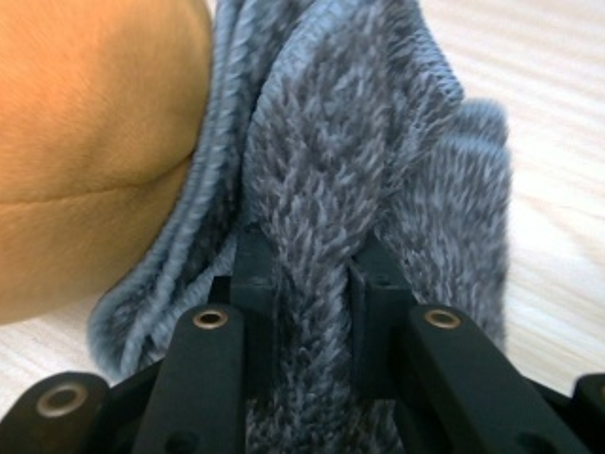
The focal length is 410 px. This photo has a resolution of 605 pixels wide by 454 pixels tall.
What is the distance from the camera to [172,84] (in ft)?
0.323

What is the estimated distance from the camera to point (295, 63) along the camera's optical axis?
78 mm

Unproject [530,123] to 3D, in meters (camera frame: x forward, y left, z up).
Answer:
(0.158, -0.083, 0.038)

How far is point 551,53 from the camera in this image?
0.553ft

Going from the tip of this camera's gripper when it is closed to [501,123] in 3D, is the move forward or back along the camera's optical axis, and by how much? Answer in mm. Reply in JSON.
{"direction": "forward", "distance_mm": 40}

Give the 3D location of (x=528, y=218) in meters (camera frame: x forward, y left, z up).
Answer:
(0.147, -0.077, 0.003)

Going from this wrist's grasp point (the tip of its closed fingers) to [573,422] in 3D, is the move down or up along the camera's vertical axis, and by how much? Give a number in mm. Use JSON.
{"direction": "down", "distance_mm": 22}

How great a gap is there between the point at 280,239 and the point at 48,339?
9.6 centimetres

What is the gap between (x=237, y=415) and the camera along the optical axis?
1.97 inches

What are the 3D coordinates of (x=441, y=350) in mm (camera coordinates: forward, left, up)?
(64, -21, -19)

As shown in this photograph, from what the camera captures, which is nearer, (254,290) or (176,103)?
(254,290)

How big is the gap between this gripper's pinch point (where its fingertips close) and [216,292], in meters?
0.035

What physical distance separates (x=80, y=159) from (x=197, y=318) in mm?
46

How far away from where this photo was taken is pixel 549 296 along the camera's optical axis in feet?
0.454

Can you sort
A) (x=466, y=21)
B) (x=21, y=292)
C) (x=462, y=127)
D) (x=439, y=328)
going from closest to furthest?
(x=439, y=328), (x=21, y=292), (x=462, y=127), (x=466, y=21)

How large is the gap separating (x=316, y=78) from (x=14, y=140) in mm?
61

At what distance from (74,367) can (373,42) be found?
12.5 centimetres

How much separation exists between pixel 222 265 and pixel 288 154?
0.106 ft

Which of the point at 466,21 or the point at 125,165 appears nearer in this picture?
the point at 125,165

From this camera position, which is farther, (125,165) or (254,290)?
(125,165)

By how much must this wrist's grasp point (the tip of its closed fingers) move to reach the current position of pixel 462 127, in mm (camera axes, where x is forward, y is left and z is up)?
(25, -52, 39)

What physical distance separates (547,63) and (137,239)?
0.167 meters

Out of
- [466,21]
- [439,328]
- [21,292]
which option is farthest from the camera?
[466,21]

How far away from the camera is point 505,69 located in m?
0.166

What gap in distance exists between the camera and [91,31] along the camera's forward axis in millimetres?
83

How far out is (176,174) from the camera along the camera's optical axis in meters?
0.090

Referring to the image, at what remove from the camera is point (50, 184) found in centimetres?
8.3
